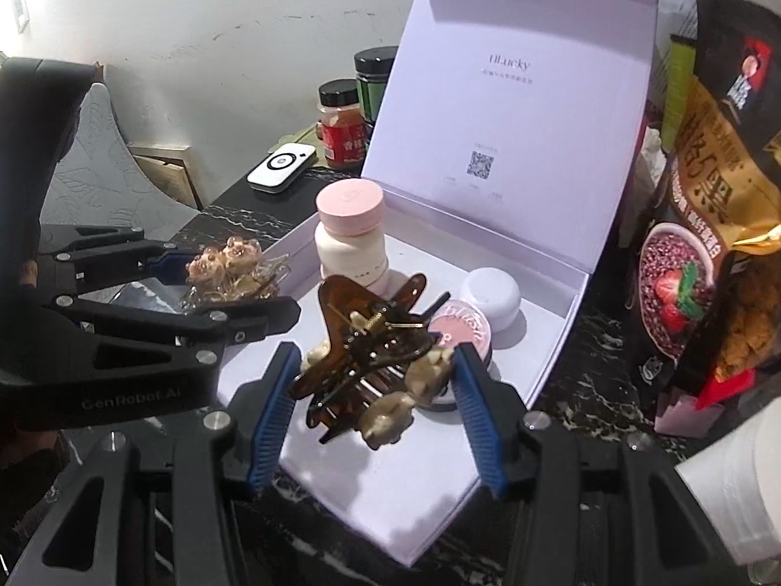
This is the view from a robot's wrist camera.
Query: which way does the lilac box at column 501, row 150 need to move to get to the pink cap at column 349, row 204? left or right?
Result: Left.
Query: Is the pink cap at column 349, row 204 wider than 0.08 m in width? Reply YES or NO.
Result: NO.
